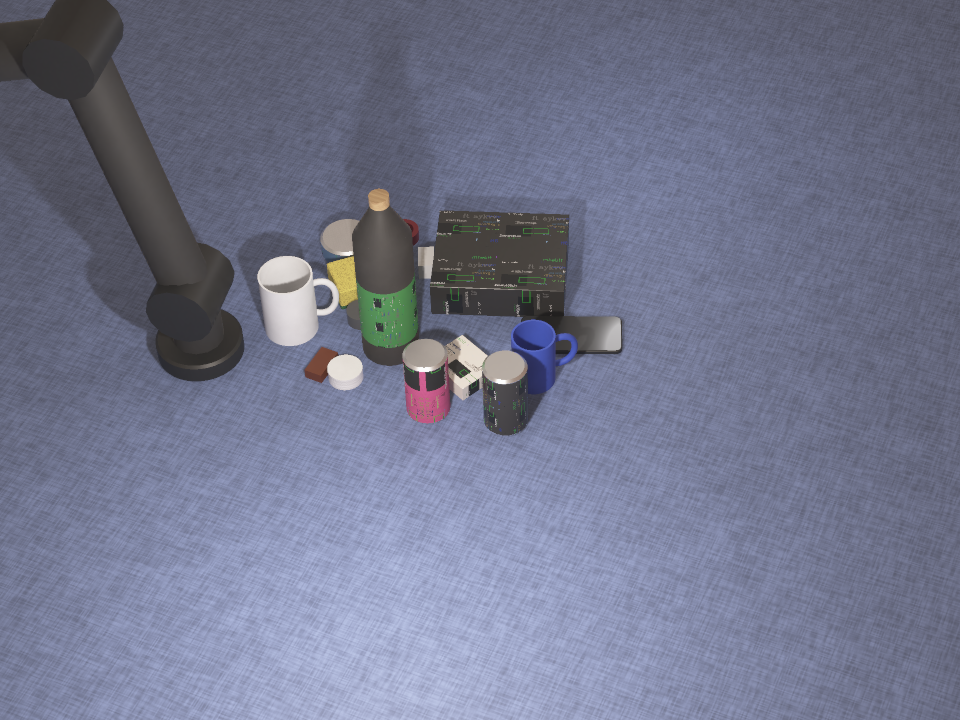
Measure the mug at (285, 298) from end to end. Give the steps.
Physical span ≈ 12.1 cm
Opposite edges: (257, 276), (318, 324)
Span in the image = √((318 - 257)² + (324 - 276)²) = 78 px
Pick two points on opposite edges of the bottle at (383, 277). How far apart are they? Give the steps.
Physical span ≈ 8.7 cm
Opposite edges: (356, 280), (414, 274)
Span in the image = √((414 - 356)² + (280 - 274)²) = 58 px
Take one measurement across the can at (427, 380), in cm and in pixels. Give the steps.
Physical span ≈ 6.4 cm
Opposite edges: (404, 382), (448, 380)
Span in the image = √((448 - 404)² + (382 - 380)²) = 44 px
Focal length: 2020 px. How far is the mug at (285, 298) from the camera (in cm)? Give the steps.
Distance from the camera = focal length · physical span / span in the image = 2020 · 12.1 / 78 = 313.4 cm
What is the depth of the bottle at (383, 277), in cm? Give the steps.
Distance from the camera = focal length · physical span / span in the image = 2020 · 8.7 / 58 = 303.0 cm
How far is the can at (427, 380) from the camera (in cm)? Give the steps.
Distance from the camera = focal length · physical span / span in the image = 2020 · 6.4 / 44 = 293.8 cm
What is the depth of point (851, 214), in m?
3.301
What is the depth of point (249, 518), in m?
2.900
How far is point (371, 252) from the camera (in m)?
2.927
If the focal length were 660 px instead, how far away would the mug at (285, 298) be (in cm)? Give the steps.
Distance from the camera = focal length · physical span / span in the image = 660 · 12.1 / 78 = 102.4 cm
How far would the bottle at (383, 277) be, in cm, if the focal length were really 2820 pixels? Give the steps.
Distance from the camera = focal length · physical span / span in the image = 2820 · 8.7 / 58 = 423.0 cm
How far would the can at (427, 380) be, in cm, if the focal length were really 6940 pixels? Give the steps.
Distance from the camera = focal length · physical span / span in the image = 6940 · 6.4 / 44 = 1009.5 cm
